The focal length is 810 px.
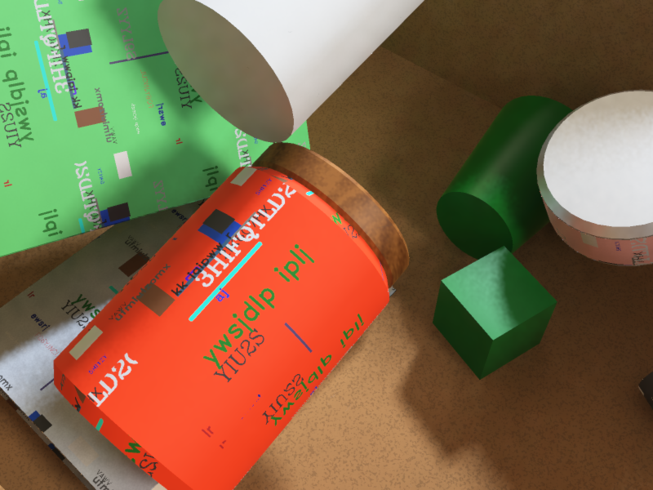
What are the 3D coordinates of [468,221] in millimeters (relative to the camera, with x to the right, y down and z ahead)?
(76, -13, 433)

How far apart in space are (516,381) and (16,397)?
9.68 inches

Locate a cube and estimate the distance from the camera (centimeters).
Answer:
(492, 311), 39.4 centimeters

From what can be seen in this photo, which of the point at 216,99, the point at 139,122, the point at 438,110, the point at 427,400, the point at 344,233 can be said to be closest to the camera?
the point at 344,233

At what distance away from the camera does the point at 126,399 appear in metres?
0.280

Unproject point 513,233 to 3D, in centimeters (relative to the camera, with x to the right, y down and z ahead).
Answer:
(9.7, -0.6, 41.8)

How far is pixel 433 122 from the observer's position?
53.0 cm

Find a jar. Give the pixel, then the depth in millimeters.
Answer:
(235, 320), 291 millimeters

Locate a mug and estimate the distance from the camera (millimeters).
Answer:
(273, 53), 291 millimeters

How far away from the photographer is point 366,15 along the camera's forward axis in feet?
1.035

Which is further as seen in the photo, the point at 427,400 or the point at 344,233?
the point at 427,400

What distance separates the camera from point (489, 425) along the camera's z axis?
1.319 feet

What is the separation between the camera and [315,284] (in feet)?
0.987

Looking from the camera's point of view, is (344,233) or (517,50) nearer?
(344,233)

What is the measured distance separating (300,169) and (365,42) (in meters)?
0.058

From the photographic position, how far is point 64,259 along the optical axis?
0.463 m

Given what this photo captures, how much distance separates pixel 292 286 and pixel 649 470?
0.213 metres

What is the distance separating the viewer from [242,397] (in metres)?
0.291

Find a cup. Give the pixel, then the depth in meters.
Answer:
[501, 181], 0.419 meters

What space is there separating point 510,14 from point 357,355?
226 mm

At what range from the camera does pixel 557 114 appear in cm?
43.9
